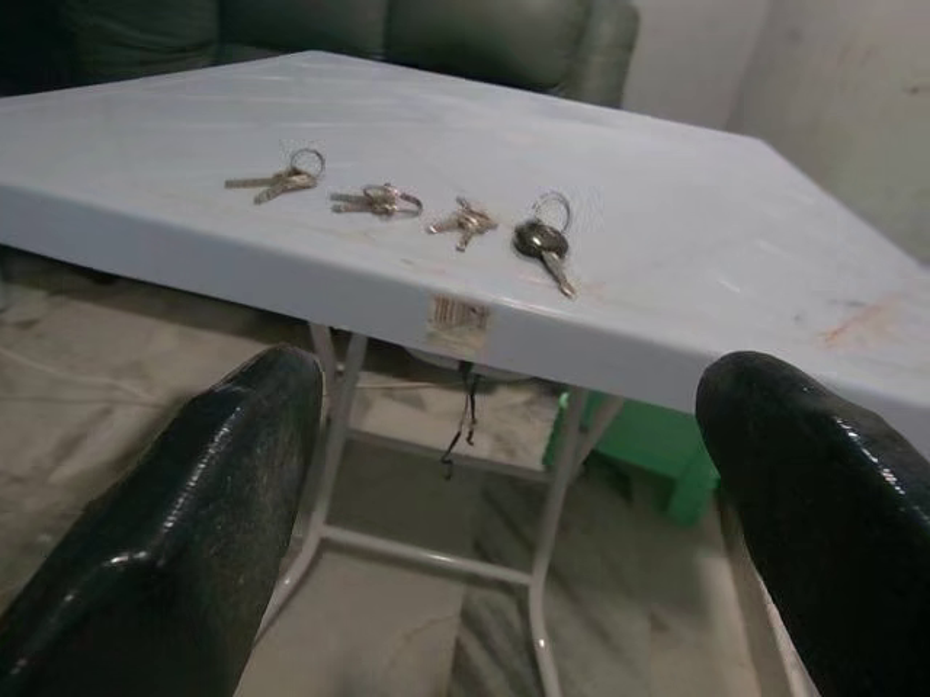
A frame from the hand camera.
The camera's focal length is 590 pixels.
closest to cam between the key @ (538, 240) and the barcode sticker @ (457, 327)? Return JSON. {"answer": "barcode sticker"}
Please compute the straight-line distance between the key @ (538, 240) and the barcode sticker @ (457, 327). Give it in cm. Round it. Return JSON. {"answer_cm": 9}
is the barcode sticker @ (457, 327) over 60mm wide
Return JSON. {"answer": false}
